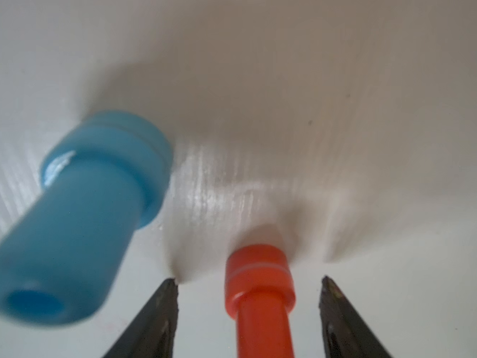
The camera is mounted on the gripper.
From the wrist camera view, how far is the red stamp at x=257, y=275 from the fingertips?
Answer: ~0.020 m
